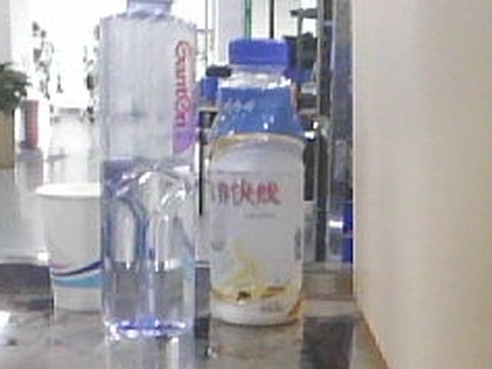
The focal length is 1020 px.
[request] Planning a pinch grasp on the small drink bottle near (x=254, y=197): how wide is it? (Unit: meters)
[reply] 0.062 meters
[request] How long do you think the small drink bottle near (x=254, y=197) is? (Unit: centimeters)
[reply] 18.4 centimeters
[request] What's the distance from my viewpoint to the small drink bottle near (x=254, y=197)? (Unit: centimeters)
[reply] 64.5 centimeters
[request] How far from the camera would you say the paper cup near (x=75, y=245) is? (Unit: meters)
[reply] 0.687 meters
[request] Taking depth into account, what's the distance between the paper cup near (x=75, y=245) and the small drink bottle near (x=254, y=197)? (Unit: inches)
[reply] 5.2 inches
